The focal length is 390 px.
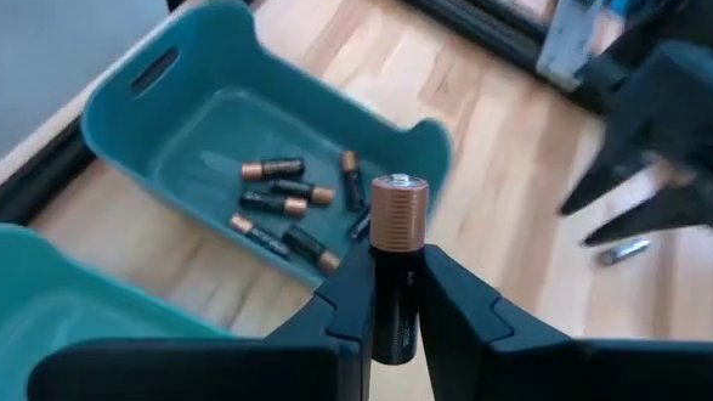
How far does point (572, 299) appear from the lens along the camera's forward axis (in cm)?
33.6

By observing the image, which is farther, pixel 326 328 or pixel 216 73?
pixel 216 73

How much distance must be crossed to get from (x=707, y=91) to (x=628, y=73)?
88 mm

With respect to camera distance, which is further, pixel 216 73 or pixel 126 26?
pixel 126 26

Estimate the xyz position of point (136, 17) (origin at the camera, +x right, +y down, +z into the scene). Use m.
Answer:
(-0.729, -0.607, 1.299)

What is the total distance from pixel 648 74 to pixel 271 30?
0.983 ft

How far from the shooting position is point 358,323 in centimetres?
6.5

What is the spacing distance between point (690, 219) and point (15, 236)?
378 millimetres

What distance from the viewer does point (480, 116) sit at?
0.39 metres

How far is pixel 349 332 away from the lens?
62 mm

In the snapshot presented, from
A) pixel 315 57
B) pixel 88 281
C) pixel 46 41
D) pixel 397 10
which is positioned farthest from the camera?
pixel 46 41

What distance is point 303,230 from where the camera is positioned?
29.8cm

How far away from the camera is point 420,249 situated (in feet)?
0.33

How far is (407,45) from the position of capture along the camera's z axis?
1.322 feet

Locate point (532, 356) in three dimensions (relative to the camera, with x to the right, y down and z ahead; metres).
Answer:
(0.021, 0.018, 0.045)

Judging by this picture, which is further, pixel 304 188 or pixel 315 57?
pixel 315 57

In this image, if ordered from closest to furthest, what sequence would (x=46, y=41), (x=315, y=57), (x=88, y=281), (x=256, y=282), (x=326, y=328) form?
(x=326, y=328), (x=88, y=281), (x=256, y=282), (x=315, y=57), (x=46, y=41)

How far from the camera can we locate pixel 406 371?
28.1 centimetres

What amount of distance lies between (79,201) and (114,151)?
61mm

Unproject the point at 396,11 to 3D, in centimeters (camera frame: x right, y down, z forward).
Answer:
(4.3, -20.2, 41.7)

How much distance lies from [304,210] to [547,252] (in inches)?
8.64

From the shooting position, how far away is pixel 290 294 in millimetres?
281

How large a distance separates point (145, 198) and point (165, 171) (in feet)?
0.08
